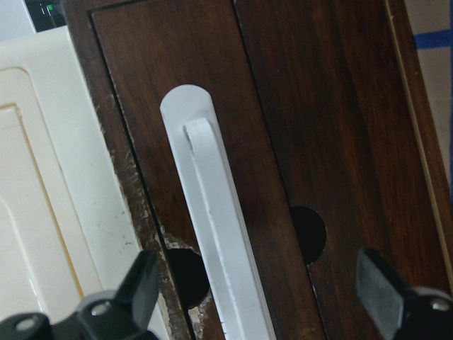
How far is it, along the gripper's heading, from the fingertips to the white bar located at <191, 123>?
Answer:
20 mm
Before grasping, in my camera's picture, do I need to go up or down to point straight at the white bar located at <191, 123>?
A) up
B) down
Answer:
A)
Looking at the image, is the white bar located at <191, 123> situated on the gripper's left or right?
A) right
B) left
Answer:
B)
